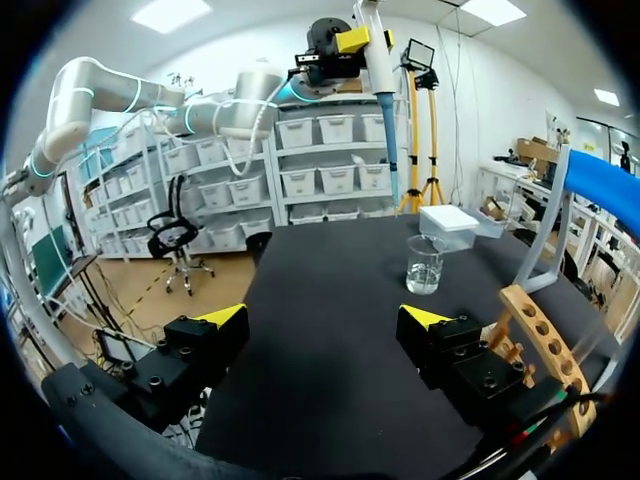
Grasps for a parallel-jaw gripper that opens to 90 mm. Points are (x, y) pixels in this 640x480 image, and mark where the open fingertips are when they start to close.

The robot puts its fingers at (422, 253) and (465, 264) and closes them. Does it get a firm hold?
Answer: No

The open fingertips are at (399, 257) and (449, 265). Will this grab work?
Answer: Yes

